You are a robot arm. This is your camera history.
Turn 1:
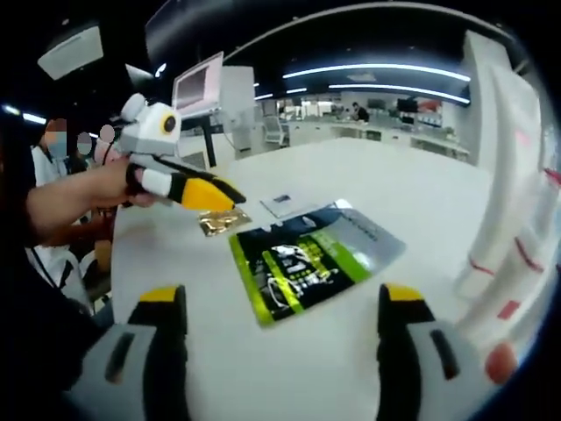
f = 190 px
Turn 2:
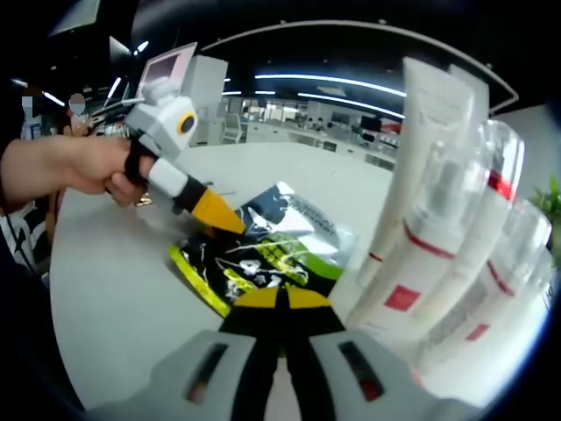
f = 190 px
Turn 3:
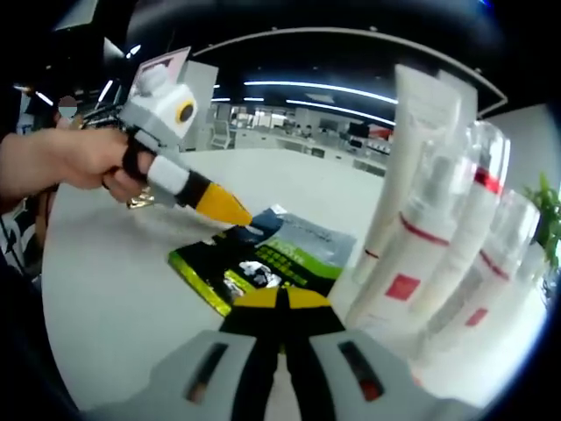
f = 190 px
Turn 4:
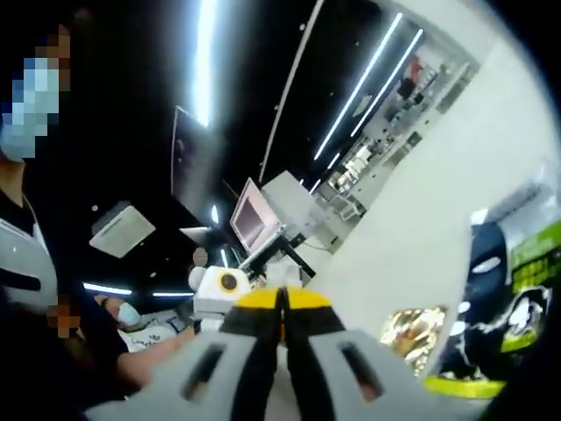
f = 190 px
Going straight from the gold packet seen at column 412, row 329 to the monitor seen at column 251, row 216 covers 74.5 cm.
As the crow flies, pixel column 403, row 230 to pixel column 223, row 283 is 29.8 cm.
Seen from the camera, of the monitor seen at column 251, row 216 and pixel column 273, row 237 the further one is the monitor seen at column 251, row 216.
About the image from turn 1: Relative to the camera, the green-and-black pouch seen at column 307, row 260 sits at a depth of 16.6 cm.
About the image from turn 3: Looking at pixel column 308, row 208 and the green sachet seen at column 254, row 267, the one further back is pixel column 308, row 208.
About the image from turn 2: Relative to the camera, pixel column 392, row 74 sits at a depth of 251.6 cm.
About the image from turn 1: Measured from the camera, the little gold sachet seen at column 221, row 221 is 23.9 cm away.
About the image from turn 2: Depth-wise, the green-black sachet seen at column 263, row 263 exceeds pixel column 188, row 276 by 2.4 cm.
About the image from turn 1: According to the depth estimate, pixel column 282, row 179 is 37.4 cm from the camera.
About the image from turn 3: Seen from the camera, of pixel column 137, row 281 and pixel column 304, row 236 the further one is pixel column 304, row 236.
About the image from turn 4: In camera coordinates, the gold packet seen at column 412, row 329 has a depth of 9.5 cm.
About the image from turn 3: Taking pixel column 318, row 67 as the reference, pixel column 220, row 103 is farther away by 135.1 cm.
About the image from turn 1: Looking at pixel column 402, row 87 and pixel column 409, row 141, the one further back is pixel column 402, row 87.
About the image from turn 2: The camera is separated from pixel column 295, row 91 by 413.1 cm.
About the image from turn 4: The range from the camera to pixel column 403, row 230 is 26.9 cm.
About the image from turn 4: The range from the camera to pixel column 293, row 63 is 219.3 cm.
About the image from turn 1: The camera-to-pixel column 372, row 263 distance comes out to 15.1 cm.
